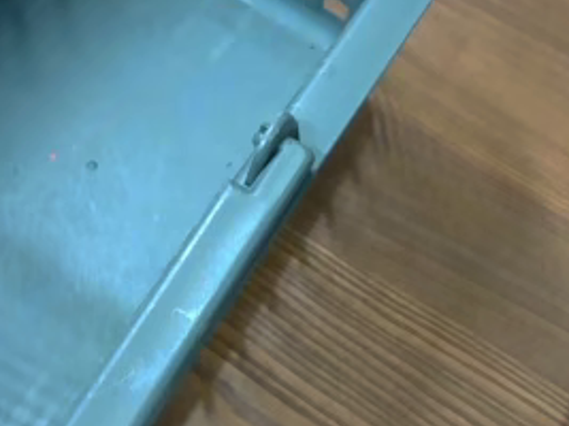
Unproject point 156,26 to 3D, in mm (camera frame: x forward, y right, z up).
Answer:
(508, -85, 128)

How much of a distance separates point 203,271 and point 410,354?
1.008 feet

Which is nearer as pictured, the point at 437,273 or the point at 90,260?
the point at 90,260

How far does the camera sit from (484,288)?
1.528ft

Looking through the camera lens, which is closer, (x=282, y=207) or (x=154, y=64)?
(x=282, y=207)

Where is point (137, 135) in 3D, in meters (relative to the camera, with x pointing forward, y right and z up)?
(0.474, -0.092, 0.049)

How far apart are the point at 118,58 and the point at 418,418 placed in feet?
1.018

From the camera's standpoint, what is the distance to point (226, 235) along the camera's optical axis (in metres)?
0.168

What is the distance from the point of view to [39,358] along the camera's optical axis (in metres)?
0.413

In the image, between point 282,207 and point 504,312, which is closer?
point 282,207

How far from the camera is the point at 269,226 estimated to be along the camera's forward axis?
175 mm

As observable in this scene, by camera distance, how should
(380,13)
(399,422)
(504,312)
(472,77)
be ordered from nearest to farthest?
(380,13) < (399,422) < (504,312) < (472,77)

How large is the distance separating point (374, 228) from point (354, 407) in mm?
123

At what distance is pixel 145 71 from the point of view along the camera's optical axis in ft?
1.618

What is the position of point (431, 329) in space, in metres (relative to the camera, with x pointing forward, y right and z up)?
(0.452, 0.099, -0.078)

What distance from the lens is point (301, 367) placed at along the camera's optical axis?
17.18 inches

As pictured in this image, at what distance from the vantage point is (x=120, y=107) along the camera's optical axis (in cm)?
48.1

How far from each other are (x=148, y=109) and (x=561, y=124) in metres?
0.309

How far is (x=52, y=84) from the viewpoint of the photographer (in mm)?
484

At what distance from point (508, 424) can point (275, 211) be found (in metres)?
0.326

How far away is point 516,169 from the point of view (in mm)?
506

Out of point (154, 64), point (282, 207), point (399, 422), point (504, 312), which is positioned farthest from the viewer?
point (154, 64)

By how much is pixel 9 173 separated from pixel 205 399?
0.598ft
